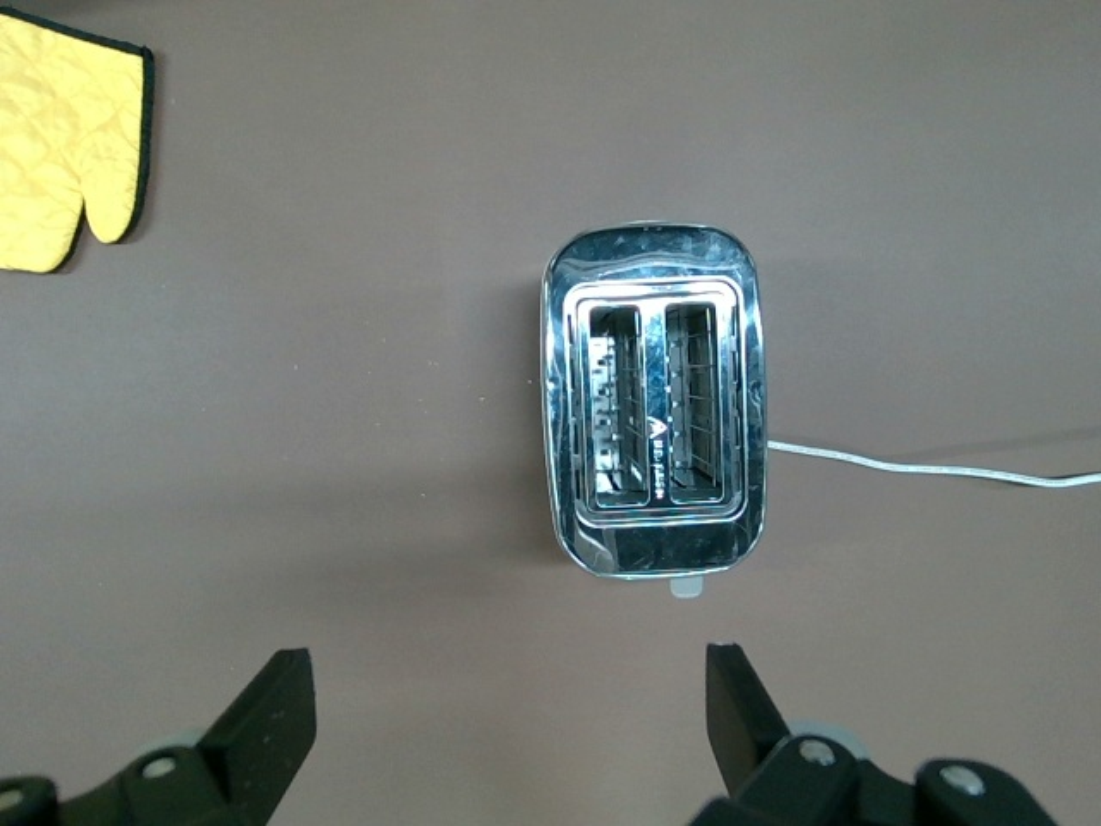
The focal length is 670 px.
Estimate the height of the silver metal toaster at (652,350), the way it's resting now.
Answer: approximately 18.4 centimeters
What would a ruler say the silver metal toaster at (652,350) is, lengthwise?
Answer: approximately 24.4 centimeters
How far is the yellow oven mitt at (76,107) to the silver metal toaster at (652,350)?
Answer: approximately 57.9 centimeters
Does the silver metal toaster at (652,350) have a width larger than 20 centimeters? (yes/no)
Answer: no
